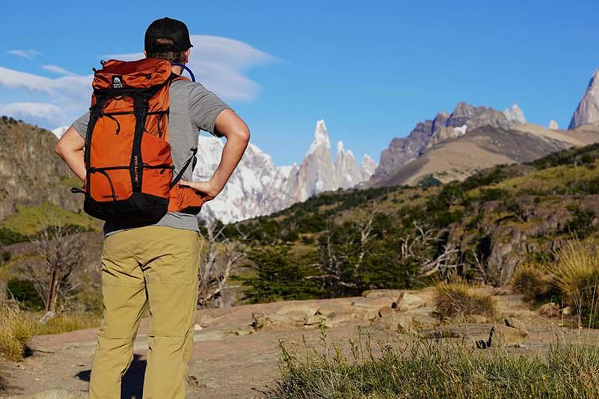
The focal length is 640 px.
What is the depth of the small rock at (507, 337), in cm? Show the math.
Edges: (488, 336), (527, 336)
True span ≈ 36.6 cm
Span in pixels = 527 − 488 = 39 px
Depth = focal length × true span / span in pixels = 640 × 36.6 / 39 = 600.6 cm
